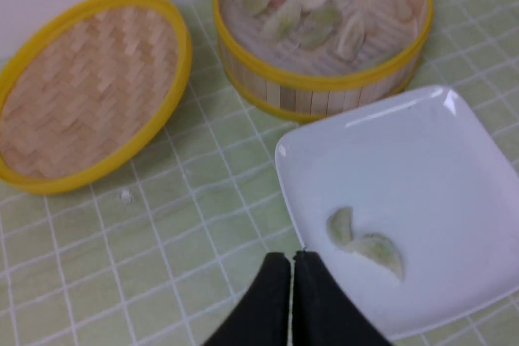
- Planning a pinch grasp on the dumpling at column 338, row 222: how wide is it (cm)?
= 2.5
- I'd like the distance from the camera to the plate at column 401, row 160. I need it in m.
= 0.494
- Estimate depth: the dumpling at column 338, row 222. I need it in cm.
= 45.7
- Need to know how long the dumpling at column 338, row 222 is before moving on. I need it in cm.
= 4.2
